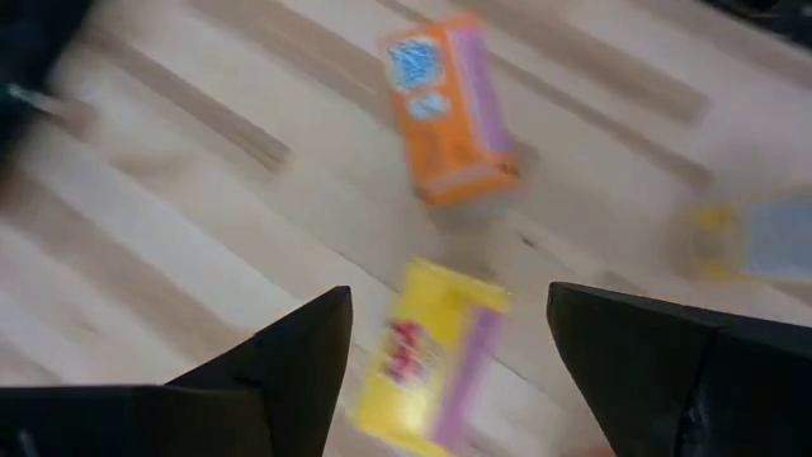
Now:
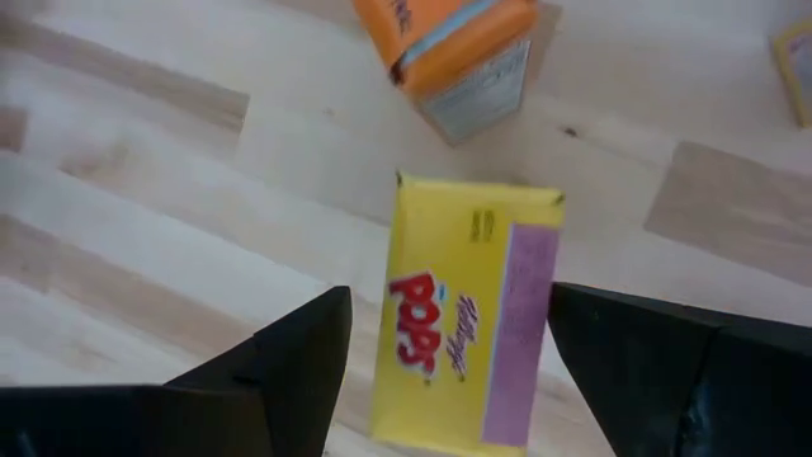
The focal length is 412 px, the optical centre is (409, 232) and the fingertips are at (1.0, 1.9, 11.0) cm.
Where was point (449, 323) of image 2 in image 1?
[429, 355]
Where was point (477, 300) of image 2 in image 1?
[444, 345]
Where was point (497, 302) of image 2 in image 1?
[457, 349]
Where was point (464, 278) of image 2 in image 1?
[439, 330]
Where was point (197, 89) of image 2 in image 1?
[251, 133]
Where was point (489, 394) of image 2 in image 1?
[440, 411]
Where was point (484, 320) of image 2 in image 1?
[445, 359]
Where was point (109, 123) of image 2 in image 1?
[169, 139]
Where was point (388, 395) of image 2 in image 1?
[379, 394]
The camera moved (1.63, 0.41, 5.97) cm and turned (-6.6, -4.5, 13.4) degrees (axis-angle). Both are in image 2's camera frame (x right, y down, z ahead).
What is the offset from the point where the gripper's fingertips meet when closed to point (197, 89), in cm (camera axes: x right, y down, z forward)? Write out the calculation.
In image 1: (251, 133)
Lens distortion: small
Corrected for the turn = (251, 133) rotated by (6.6, 4.5, -13.4) degrees = (259, 122)
Disparity in x = 259 - 197 = 62 px
Pixels from centre = 259 - 409 = -150 px
Depth = (focal length × move right - pixels from centre × move ahead) / disparity = (412 × 1.63 - (-150) × 5.97) / 62 = (671.56 - (-895.5)) / 62 = 1567.06 / 62 = 25.3 cm
Right of the camera ≈ -13.2 cm
Down from the camera ≈ -8.9 cm
From the fingertips = (right, down, depth) - fingertips = (-13.2, -8.9, 25.3) - (1.0, 1.9, 11.0) = (-14.2, -10.8, 14.3) cm
Is that point where the fingertips would close? no
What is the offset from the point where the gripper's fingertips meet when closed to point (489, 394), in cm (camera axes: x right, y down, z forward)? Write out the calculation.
In image 1: (440, 411)
Lens distortion: small
Corrected for the turn = (440, 411) rotated by (6.6, 4.5, -13.4) degrees = (505, 344)
Disparity in y = 344 - 394 = -50 px
Pixels from centre = 344 - 232 = 112 px
Depth = (focal length × move down - pixels from centre × move ahead) / disparity = (412 × 0.41 - 112 × 5.97) / (-50) = (168.92 - 668.64) / (-50) = -499.72 / (-50) = 10.0 cm
Right of the camera = (x - centre x) × depth / focal length = (489 - 409) × 10.0 / 412 = 1.9 cm
Down from the camera = (y - centre y) × depth / focal length = (394 - 232) × 10.0 / 412 = 3.9 cm
From the fingertips = (right, down, depth) - fingertips = (1.9, 3.9, 10.0) - (1.0, 1.9, 11.0) = (0.9, 2.0, -1.0) cm
Is that point where the fingertips would close? maybe
